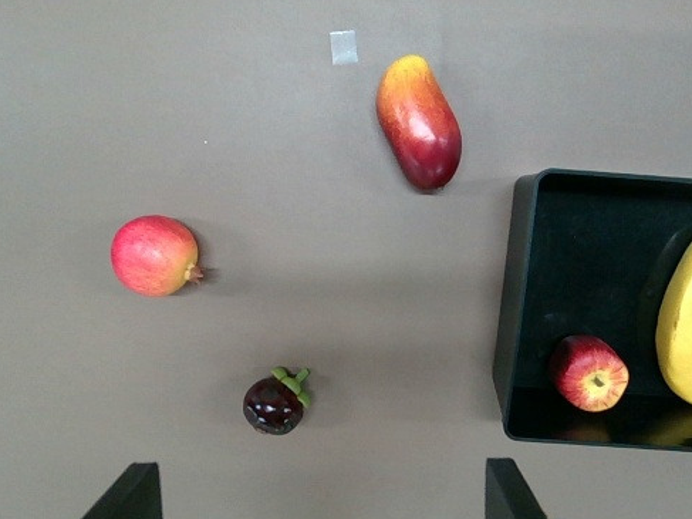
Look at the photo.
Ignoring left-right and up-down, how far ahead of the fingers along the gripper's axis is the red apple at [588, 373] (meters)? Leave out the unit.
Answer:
0.35
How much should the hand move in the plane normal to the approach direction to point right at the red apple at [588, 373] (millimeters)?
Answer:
225 right, 71 down
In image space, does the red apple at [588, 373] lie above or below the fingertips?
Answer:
above
